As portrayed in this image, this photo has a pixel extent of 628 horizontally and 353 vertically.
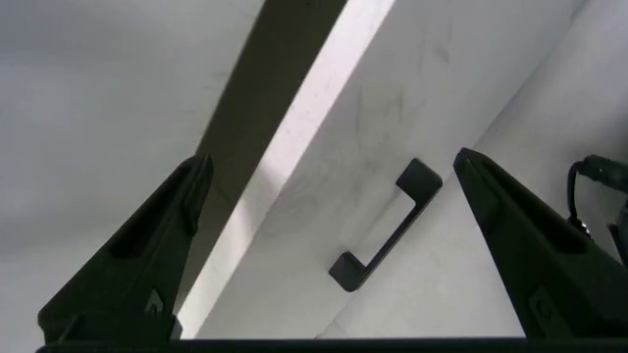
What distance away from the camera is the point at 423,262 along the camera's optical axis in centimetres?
60.5

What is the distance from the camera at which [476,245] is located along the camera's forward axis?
0.556 metres

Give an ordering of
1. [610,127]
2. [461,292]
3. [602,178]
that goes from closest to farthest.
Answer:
[602,178], [610,127], [461,292]

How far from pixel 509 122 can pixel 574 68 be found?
11.2 centimetres

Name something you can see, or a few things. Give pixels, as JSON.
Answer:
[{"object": "handle", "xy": [394, 239]}]

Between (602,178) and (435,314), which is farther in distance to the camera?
(435,314)

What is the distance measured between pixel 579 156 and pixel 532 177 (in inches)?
2.63

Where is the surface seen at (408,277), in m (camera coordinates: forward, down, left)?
(0.621, 0.181, -0.180)

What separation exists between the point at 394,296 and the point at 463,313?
0.412 ft

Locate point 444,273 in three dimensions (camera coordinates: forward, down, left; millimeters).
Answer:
(585, 161, -233)

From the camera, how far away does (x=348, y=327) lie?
69.7 centimetres

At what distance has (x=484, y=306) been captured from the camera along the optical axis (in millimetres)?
547

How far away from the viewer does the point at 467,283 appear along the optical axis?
1.844 ft

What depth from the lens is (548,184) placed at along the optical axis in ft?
1.640

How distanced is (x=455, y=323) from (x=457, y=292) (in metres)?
0.055

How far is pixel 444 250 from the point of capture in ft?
1.916

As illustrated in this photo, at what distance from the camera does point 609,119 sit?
1.513 feet

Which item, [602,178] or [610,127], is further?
[610,127]
